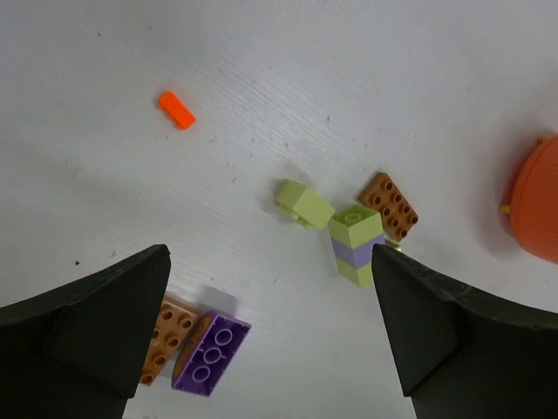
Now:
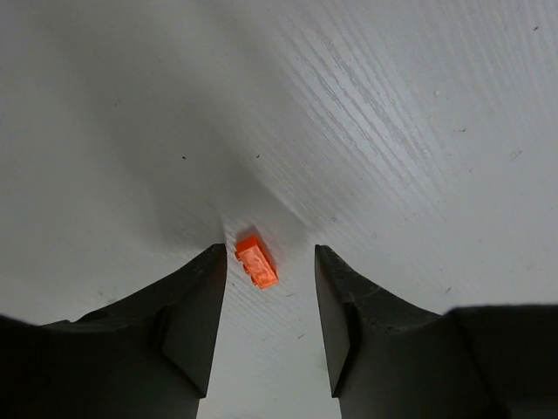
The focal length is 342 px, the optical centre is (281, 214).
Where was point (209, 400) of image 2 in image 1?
[183, 260]
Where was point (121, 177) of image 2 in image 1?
[60, 55]
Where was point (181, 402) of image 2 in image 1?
on the gripper
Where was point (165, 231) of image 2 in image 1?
[103, 97]
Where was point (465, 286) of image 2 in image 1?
[339, 113]
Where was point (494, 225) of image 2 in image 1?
[336, 58]
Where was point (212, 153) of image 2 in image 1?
[119, 28]
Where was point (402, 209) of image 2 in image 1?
[266, 54]
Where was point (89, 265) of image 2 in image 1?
[52, 136]
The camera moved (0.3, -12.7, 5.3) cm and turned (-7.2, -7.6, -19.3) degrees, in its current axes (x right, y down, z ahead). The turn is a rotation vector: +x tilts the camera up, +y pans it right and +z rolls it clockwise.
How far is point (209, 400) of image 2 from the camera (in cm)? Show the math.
Match in image 1: (183, 260)
Lens distortion: small
Without the rotation = (183, 260) rotated by (7.2, 7.6, 19.3) degrees = (228, 190)
Parallax in y = 190 - 400 = -210 px
Pixels from centre = 190 - 214 = -24 px
Depth = (focal length * move down - pixels from centre * move ahead) / parallax = (342 * (-12.7) - (-24) * 5.3) / (-210) = (-4343.4 - (-127.2)) / (-210) = -4216.2 / (-210) = 20.1 cm
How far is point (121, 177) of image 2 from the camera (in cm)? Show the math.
Match in image 1: (60, 55)
Lens distortion: small
Without the rotation = (60, 55) rotated by (7.2, 7.6, 19.3) degrees = (175, -47)
Parallax in y = -47 - 177 = -224 px
Pixels from centre = -47 - 214 = -261 px
Depth = (focal length * move down - pixels from centre * move ahead) / parallax = (342 * (-12.7) - (-261) * 5.3) / (-224) = (-4343.4 - (-1383.3)) / (-224) = -2960.1 / (-224) = 13.2 cm
